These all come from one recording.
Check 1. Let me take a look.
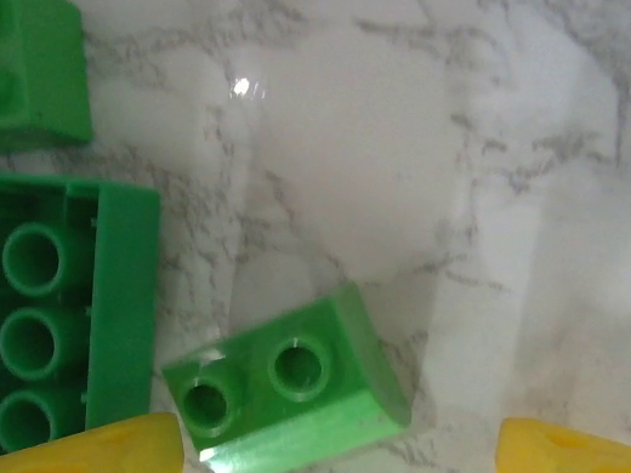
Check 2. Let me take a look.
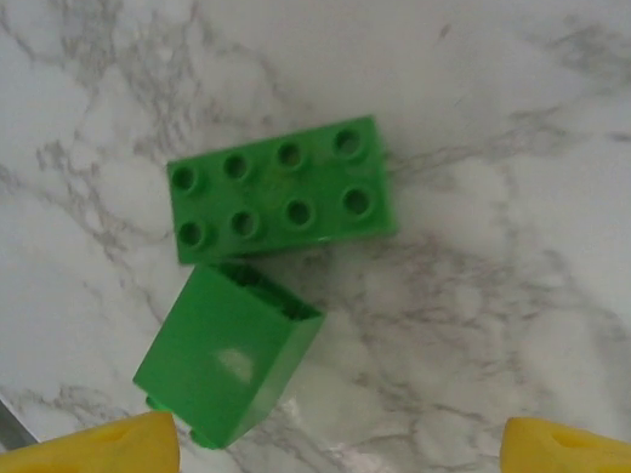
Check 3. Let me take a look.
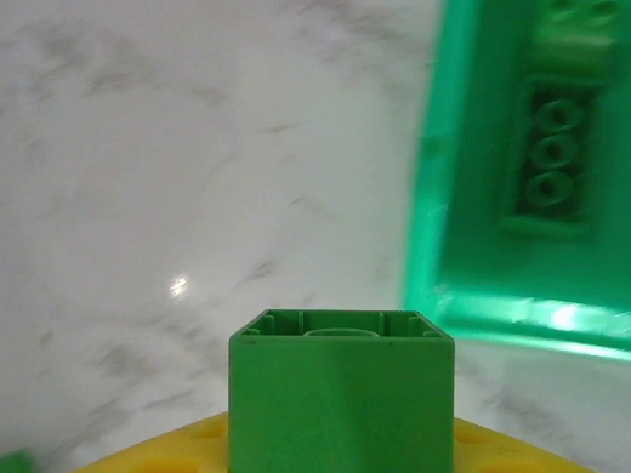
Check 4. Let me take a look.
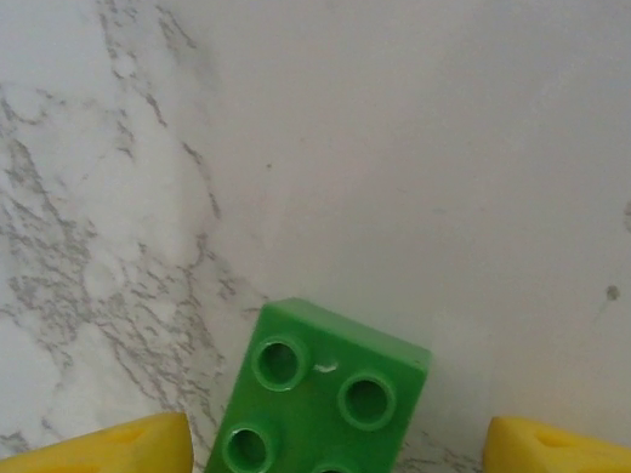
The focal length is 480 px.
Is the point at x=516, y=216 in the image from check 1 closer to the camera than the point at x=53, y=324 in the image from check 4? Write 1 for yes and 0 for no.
1
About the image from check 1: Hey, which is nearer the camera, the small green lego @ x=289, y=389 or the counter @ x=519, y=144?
The small green lego
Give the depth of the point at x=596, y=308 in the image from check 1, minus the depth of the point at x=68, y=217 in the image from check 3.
-16.3 centimetres
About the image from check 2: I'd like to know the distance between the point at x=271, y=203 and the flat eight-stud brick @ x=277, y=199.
Approximately 0.2 centimetres
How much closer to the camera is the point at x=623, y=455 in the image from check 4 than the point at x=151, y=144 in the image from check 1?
4.1 centimetres
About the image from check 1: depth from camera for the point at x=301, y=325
Approximately 7.5 centimetres
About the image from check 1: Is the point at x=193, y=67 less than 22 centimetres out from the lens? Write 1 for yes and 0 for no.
1
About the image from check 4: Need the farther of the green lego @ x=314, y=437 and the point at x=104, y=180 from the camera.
The point at x=104, y=180
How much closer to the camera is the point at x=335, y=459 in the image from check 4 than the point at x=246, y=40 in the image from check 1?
2.5 centimetres
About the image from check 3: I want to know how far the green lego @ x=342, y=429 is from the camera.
Approximately 6.1 centimetres
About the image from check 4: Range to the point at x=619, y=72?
Approximately 9.0 centimetres
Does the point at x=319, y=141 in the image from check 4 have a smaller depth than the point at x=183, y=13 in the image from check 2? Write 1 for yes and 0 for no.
1
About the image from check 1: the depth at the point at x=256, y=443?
Approximately 7.6 centimetres
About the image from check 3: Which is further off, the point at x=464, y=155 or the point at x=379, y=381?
The point at x=464, y=155
